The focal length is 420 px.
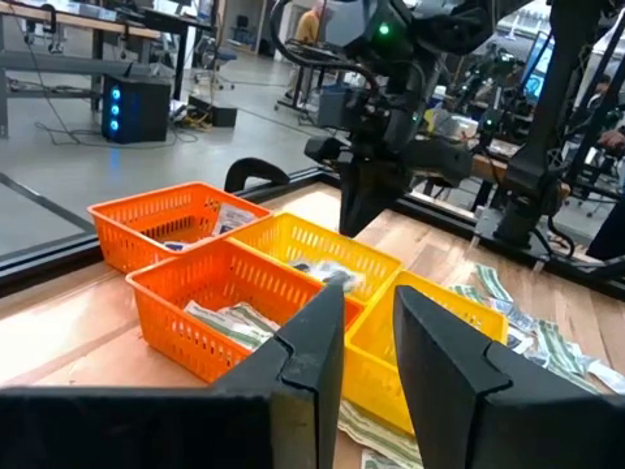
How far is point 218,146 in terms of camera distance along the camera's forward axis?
3281mm

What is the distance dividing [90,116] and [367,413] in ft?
12.052

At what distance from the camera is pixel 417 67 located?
41.9 cm

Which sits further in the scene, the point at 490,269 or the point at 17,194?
the point at 17,194

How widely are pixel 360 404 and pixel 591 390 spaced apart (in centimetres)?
25.2

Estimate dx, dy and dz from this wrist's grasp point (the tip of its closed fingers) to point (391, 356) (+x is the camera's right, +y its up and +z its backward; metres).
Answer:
(0.056, -0.090, -0.270)

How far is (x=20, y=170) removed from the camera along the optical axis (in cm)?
224.9

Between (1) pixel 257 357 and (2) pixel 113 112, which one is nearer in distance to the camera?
(1) pixel 257 357

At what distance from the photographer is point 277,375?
62 mm

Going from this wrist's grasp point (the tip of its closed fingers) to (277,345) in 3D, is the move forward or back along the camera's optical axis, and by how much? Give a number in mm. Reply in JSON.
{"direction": "back", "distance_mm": 37}

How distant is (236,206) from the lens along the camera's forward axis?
1.613ft

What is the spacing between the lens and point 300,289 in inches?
14.69

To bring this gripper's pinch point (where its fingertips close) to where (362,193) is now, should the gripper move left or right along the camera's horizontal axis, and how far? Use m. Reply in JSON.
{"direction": "right", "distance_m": 0.036}

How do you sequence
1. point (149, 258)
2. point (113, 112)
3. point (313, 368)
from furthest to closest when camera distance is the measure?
point (113, 112) > point (149, 258) > point (313, 368)

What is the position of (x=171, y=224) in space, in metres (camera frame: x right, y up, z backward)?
(-0.159, 0.011, -0.484)

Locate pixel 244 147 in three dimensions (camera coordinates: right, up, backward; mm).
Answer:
(-532, 681, -3355)

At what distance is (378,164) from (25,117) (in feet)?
11.127

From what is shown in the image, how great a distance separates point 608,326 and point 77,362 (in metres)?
0.595

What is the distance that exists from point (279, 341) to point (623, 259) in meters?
0.711

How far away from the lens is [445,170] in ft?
1.236

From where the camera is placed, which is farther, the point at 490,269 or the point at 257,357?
the point at 490,269

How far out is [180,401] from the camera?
3.5cm

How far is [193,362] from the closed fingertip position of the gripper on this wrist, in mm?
232

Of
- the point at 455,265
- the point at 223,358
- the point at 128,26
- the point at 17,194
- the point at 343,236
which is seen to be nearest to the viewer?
the point at 223,358

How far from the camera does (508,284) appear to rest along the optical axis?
0.576 metres

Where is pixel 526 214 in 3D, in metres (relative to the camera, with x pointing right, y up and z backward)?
(0.343, 0.032, -0.656)

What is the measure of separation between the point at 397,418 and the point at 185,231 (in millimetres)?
321
